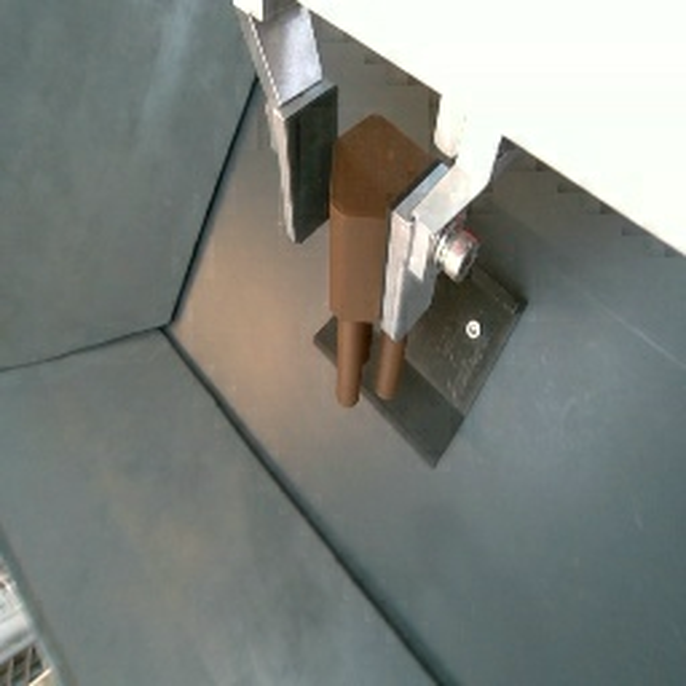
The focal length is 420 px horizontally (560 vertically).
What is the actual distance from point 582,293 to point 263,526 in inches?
11.61

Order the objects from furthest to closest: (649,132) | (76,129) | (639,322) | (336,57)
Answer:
(76,129), (336,57), (639,322), (649,132)

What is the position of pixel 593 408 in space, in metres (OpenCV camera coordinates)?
(0.175, 0.033, 0.280)

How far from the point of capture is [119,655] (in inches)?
13.37

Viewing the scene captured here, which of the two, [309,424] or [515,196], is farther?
[309,424]

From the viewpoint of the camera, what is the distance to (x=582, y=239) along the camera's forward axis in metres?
0.28

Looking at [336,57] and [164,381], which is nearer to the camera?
[336,57]

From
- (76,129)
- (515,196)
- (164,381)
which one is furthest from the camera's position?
(164,381)

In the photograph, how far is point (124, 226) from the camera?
0.42 m

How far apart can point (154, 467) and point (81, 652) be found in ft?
0.40

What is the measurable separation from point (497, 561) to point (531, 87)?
30.9cm

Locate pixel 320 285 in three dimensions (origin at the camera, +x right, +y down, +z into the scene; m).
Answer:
(-0.013, -0.039, 0.374)

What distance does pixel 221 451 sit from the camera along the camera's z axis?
41.1 centimetres

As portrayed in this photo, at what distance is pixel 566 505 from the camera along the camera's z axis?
29.1cm

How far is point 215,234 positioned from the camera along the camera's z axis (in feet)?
1.41

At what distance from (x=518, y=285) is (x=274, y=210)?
220mm

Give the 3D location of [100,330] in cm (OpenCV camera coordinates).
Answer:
(-25.5, -1.0, 45.1)

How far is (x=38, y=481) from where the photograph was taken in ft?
1.30

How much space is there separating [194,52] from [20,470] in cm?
34.0

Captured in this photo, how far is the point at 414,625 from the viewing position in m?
0.35

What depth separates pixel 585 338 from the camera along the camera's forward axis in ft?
0.92

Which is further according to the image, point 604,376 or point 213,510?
point 213,510
